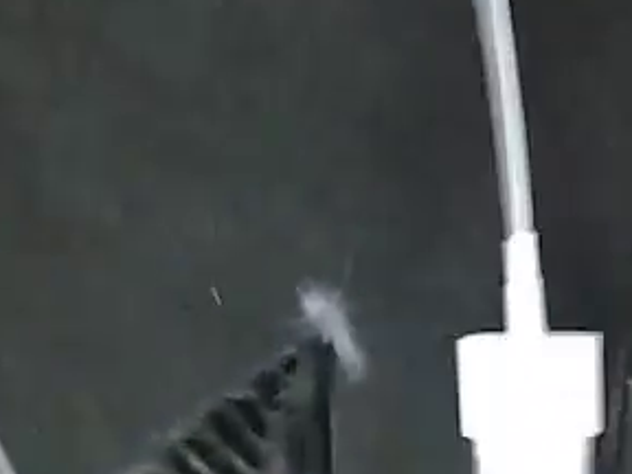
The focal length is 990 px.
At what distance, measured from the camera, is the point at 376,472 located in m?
0.18

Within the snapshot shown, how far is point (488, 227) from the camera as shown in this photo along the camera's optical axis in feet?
0.58

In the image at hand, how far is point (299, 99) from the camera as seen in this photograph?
0.615ft

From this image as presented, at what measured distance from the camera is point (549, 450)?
152mm

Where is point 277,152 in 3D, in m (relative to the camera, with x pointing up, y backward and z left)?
(0.016, -0.189, 0.007)

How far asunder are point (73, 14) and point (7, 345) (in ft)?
0.22

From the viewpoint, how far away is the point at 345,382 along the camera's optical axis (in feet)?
0.61

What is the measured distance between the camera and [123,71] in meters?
0.20

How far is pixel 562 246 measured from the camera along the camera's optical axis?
6.88 inches

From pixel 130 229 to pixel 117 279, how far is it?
0.01 meters

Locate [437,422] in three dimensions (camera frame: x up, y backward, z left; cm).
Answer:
(-3.4, -18.1, -2.2)

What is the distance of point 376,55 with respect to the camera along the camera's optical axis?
7.22 inches

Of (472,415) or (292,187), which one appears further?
(292,187)

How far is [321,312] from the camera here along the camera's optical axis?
186 mm

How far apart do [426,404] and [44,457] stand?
76 millimetres

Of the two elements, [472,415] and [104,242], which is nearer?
[472,415]

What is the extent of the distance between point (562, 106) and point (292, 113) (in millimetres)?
50

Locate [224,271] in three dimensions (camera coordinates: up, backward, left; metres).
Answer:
(-0.006, -0.191, 0.017)

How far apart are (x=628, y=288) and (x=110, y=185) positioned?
100 millimetres

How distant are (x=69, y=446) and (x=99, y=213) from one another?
0.150 feet
